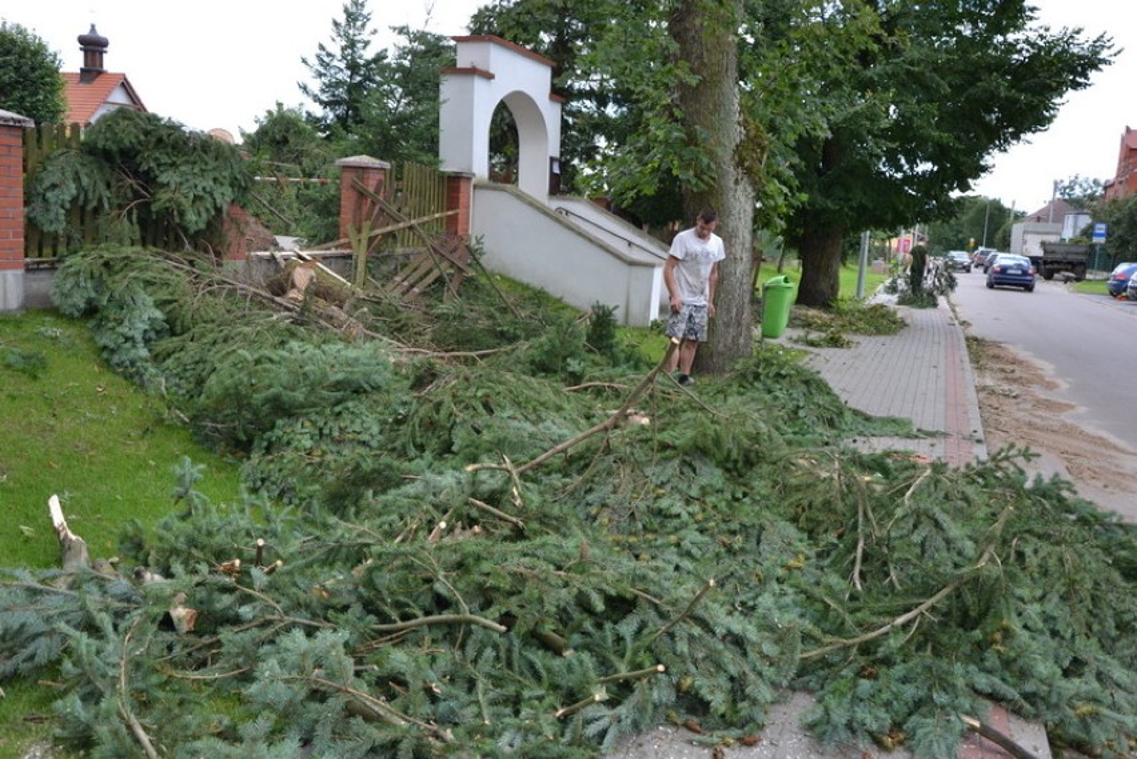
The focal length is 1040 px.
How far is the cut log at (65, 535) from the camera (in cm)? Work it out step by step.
Opposite edges: (56, 494), (75, 571)
Real size: about 36.8 cm
Size in pixels = sqrt((75 - 56)^2 + (571 - 494)^2) = 79 px
Depth = focal length * real size / size in pixels = 1040 * 36.8 / 79 = 484.5 cm
